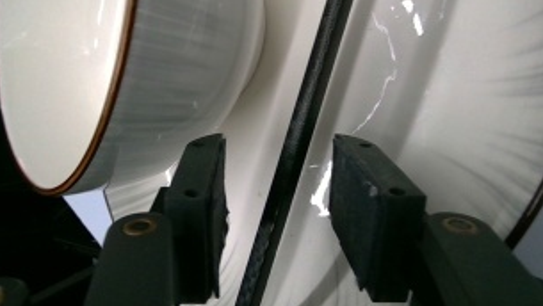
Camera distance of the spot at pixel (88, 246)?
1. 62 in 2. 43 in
2. 43 in

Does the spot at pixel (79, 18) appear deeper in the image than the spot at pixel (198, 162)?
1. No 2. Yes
2. Yes

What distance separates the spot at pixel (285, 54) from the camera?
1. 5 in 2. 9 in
1. 5 in

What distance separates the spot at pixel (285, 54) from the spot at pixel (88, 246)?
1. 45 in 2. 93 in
1. 45 in

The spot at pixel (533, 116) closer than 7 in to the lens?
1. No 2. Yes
2. Yes

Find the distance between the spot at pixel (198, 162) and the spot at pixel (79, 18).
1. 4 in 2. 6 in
1. 4 in

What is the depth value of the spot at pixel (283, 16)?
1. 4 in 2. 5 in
2. 5 in

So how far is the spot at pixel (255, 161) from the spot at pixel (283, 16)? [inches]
2 in

